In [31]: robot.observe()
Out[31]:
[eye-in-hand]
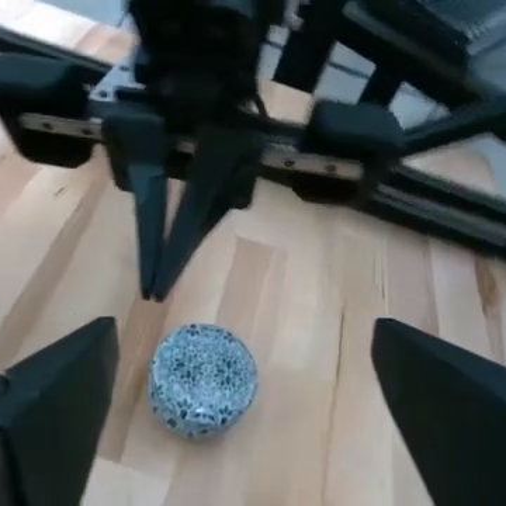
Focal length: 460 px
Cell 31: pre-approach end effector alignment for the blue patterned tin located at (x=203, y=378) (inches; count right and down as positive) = +0, +4
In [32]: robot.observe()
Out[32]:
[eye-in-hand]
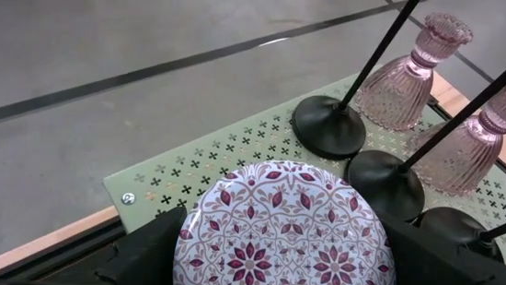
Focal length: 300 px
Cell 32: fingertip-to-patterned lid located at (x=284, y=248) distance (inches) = 1
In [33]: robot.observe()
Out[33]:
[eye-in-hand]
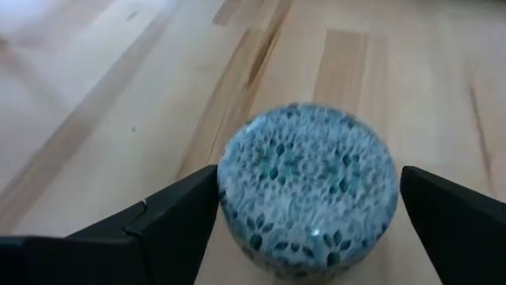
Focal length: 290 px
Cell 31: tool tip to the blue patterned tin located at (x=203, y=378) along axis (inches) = 5
